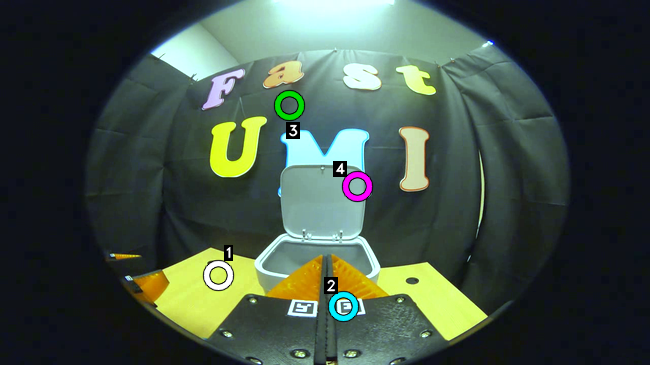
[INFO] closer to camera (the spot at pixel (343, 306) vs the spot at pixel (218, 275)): the spot at pixel (343, 306)
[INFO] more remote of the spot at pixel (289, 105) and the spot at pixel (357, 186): the spot at pixel (289, 105)
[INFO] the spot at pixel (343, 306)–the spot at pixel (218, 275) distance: 66.2 cm
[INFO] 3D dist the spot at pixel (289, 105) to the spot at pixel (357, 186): 52.4 cm
